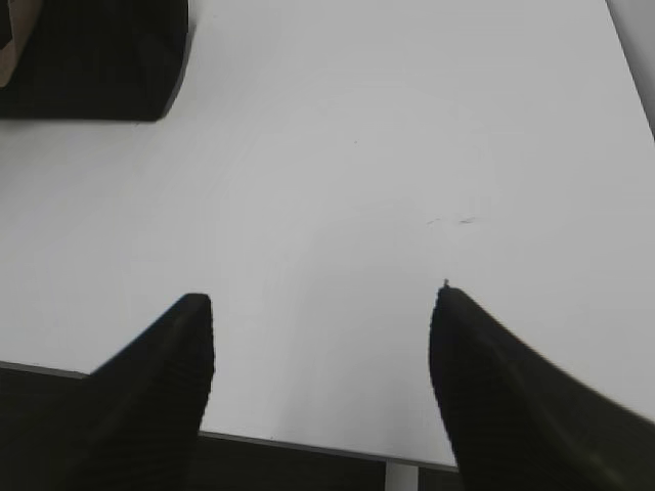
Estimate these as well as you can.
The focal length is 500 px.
Query: Relative to the TCP, is the bag located at (92, 55) off to the right?
A: Yes
B: No
Result: B
Query: Say the depth of the bag located at (92, 55).
A: 0.246 m
B: 0.681 m
C: 0.409 m
Result: C
